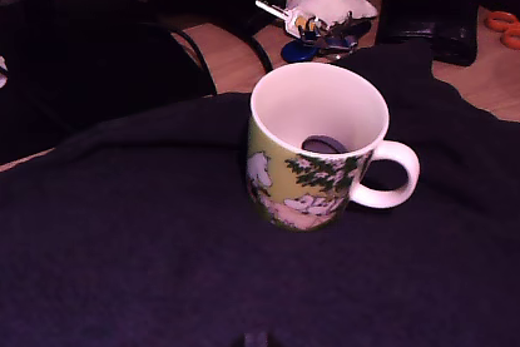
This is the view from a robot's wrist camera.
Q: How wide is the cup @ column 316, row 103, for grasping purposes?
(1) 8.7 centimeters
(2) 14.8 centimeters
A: (1)
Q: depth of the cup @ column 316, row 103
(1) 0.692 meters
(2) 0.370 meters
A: (2)
